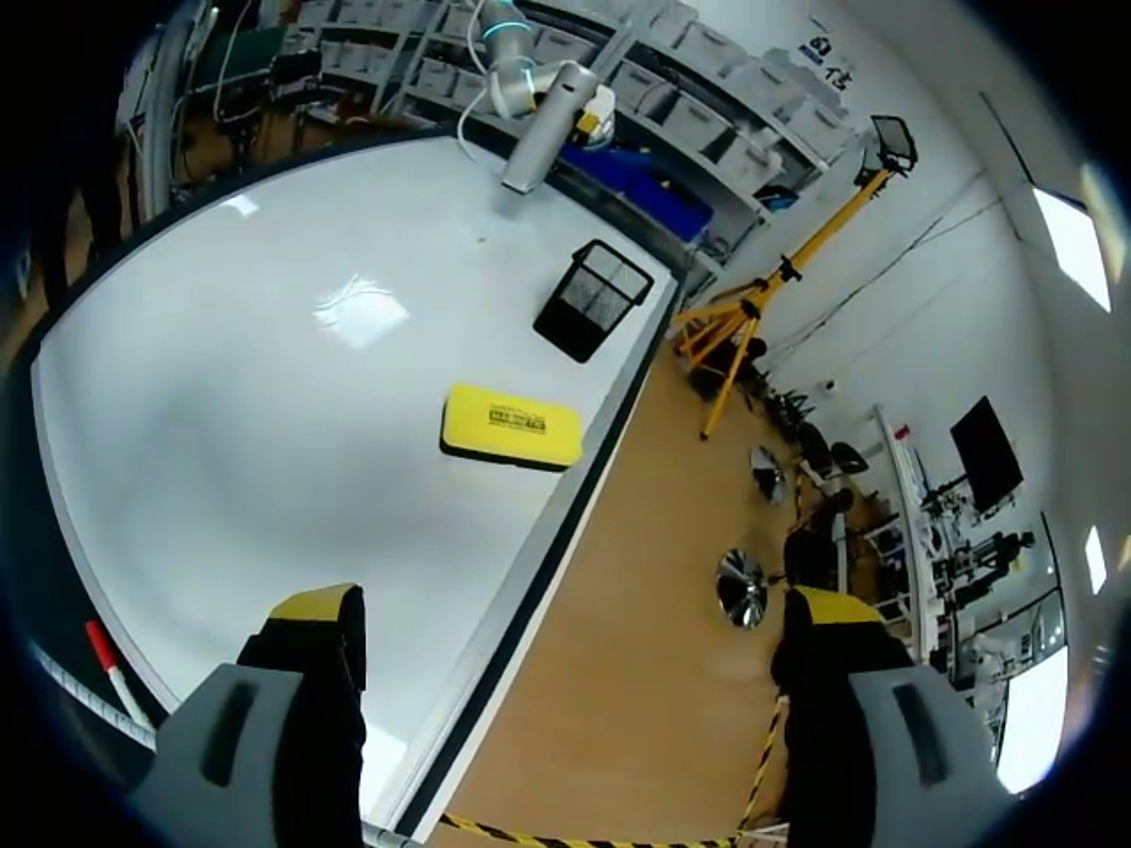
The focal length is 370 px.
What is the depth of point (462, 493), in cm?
25.9
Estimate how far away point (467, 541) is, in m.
0.243
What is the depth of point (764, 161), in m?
1.246
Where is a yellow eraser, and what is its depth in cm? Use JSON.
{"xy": [488, 424], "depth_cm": 26.9}
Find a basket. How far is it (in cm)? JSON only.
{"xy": [603, 283], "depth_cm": 32.1}
